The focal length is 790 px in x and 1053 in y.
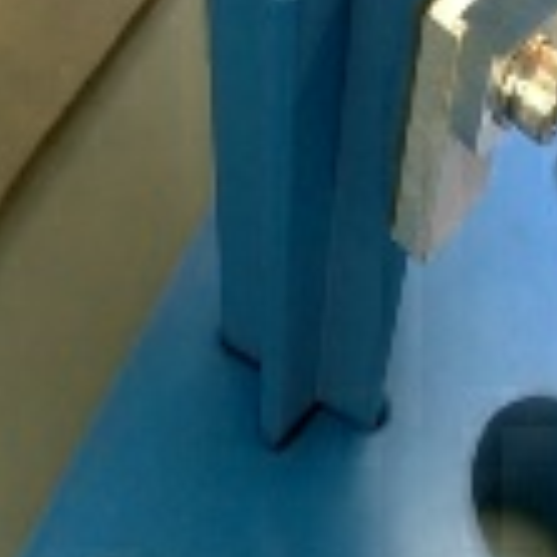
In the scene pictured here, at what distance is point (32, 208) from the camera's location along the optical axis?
0.287 meters

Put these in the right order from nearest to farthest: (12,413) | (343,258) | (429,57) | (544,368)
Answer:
(429,57) < (343,258) < (544,368) < (12,413)

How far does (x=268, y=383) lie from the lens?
0.557ft

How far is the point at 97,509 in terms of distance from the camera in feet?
0.596

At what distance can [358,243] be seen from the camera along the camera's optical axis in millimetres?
150

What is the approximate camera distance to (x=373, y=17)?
0.122 metres

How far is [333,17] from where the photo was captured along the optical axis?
0.121 metres

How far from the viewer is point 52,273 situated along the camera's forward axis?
274mm

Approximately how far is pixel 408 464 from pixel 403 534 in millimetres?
13

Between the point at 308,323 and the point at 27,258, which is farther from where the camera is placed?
the point at 27,258

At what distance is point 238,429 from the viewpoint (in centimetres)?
19.1

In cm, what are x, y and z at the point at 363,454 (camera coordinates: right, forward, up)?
(2.0, 18.8, -3.1)

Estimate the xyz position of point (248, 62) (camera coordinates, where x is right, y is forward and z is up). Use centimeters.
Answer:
(-0.5, 13.9, 2.9)

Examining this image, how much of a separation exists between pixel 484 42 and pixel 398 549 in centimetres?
9.9

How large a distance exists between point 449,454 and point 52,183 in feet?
0.568

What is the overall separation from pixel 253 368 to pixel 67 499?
0.050 m

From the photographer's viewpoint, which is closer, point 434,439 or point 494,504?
point 434,439

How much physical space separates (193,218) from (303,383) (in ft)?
0.391

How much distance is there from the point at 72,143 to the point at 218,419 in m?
0.142

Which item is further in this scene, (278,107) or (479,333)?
(479,333)

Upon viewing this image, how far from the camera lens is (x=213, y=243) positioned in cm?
21.8

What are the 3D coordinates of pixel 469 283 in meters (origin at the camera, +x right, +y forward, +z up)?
(0.051, 0.211, -0.001)

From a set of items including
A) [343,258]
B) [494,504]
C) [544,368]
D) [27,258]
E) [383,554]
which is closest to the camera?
[343,258]
